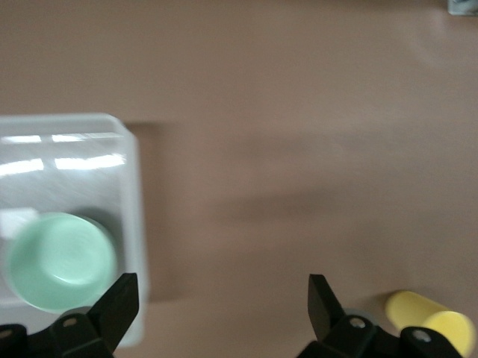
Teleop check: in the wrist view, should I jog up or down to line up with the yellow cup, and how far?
down by 14 cm
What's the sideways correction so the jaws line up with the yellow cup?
right by 25 cm
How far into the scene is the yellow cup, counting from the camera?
about 41 cm
